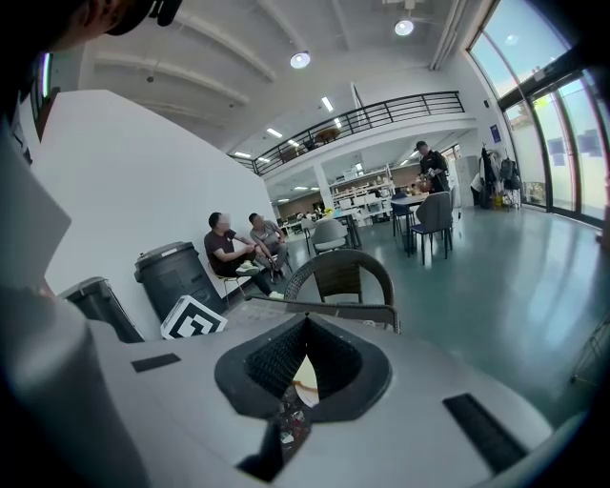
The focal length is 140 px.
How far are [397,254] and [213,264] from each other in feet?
8.092

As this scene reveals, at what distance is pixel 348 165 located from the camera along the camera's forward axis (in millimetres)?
4825

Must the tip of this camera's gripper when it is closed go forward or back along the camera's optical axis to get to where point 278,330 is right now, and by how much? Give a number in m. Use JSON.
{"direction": "back", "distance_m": 0.033}

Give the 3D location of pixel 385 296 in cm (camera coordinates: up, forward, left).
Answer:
(-24.5, 58.6, -35.8)

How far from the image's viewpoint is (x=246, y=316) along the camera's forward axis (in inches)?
19.68

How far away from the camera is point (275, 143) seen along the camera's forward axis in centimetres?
478.3

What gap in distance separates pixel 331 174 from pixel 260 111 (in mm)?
3516

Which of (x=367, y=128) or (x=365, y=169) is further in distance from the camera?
(x=365, y=169)

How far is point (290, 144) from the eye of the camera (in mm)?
4488

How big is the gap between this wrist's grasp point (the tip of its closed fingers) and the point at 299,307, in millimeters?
402

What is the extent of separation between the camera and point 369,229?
3742mm

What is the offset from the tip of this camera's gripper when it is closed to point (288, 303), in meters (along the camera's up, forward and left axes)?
(-0.171, 0.400, 0.060)

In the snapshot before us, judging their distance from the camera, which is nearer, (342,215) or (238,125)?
(342,215)

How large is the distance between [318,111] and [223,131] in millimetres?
3596

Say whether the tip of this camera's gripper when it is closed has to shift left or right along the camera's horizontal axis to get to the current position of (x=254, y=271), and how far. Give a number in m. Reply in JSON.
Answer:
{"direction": "left", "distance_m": 0.543}

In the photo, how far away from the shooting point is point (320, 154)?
403.0 centimetres

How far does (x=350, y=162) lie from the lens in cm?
466.0

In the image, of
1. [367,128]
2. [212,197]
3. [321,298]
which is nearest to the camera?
[321,298]

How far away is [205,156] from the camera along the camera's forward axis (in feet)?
6.201

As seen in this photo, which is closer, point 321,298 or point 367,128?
point 321,298

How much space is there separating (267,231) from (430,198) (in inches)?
88.91

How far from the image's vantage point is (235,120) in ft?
13.157

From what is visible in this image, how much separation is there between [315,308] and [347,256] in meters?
0.437

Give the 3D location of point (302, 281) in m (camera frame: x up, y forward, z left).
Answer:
(-0.228, 0.831, 0.023)

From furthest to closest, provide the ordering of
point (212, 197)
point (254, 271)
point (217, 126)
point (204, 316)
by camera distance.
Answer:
point (217, 126), point (212, 197), point (254, 271), point (204, 316)

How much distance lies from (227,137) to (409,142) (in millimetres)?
6334

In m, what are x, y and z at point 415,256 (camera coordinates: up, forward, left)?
(-0.186, 1.647, -1.436)
